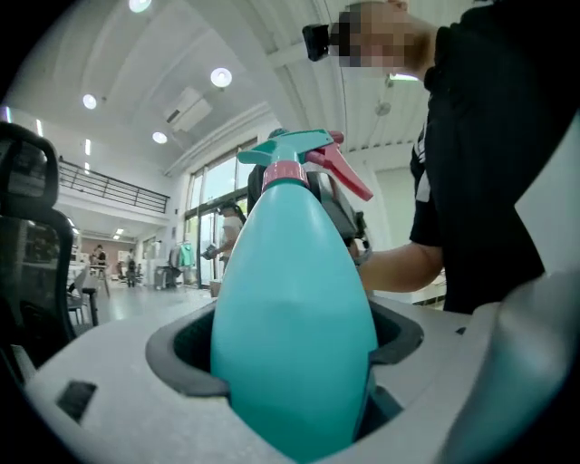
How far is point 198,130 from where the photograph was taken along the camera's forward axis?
10.956ft

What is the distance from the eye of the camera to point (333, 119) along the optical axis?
1492 mm

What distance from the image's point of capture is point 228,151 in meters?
4.003

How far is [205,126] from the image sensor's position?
3255 millimetres
